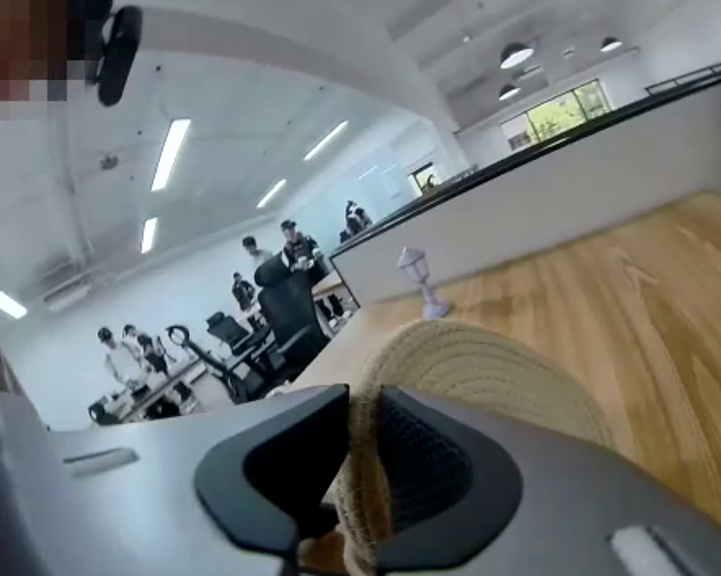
Quick one: depth of the surface at <579, 294>, in m? -> Maybe 0.37 meters.
Which one is more in the foreground, the surface at <415, 100> or the lilac lamp figurine at pixel <416, 273>? -> The lilac lamp figurine at pixel <416, 273> is nearer.
Is it more than 11 meters from the camera to the surface at <191, 294>? -> nope
From the camera, how far is the surface at <294, 338>, in m? -> Around 1.28 meters.
Please report the distance between the lens and the surface at <519, 256>. [m] -> About 0.64 meters.
Which is the far one, the surface at <219, 162> or the surface at <362, 175>? -> The surface at <362, 175>.
